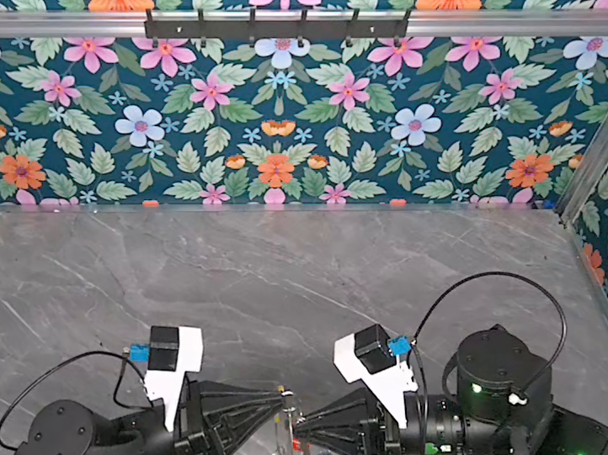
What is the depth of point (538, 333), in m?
1.07
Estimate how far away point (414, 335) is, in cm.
53.2
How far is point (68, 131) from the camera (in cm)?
113.0
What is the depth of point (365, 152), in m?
1.17
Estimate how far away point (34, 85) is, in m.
1.05
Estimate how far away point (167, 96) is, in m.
1.07
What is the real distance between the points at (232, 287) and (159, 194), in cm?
27.6
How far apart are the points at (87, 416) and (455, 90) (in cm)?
86.3
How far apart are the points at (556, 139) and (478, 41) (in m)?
0.28
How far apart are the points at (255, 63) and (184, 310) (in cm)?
43.8
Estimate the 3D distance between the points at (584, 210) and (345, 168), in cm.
48.9
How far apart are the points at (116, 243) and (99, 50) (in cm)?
35.5
